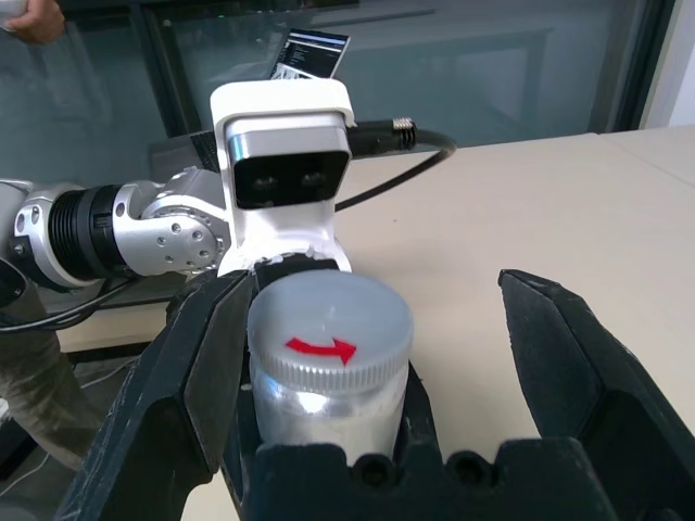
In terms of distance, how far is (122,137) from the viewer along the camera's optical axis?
40.38 inches

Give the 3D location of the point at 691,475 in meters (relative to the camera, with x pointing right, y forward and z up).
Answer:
(0.052, 0.062, -0.031)

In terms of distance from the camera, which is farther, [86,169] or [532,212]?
[86,169]

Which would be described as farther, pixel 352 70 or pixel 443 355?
pixel 352 70

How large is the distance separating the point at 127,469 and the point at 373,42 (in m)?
1.085

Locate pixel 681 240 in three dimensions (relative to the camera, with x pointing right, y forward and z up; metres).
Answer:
(0.331, 0.408, 0.022)

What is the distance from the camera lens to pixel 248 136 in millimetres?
147

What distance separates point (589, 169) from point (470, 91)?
602 mm

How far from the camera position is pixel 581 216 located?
0.469 m

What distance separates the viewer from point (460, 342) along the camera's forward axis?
12.65 inches

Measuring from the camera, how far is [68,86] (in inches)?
37.67

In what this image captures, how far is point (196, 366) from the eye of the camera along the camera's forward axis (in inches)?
3.20

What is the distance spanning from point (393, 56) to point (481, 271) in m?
0.799

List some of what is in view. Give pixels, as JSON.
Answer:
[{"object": "cap", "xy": [325, 325]}]

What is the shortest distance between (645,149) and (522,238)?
1.168 feet

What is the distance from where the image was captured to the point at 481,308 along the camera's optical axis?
1.153 feet

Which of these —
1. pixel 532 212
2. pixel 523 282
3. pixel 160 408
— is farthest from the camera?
pixel 532 212

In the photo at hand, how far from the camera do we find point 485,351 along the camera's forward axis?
311mm
